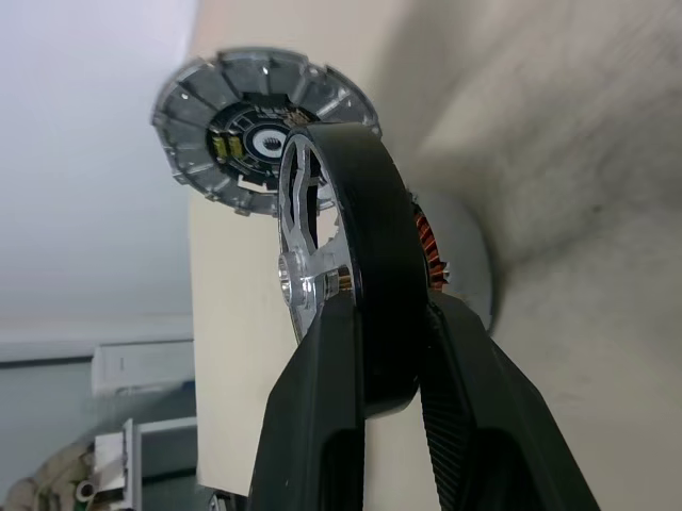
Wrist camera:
Query: please estimate depth for the housing at column 464, row 266
Tell me briefly.
Result: It's 6.1 in away.
Query: Estimate how far from the lens pixel column 569, row 348 is. Tell me briefly.
Result: The camera is 5.4 in from pixel column 569, row 348.
Query: Give me the range from the camera to the rotor at column 357, row 256. Tell me briefly.
Result: Maybe 3.1 in.
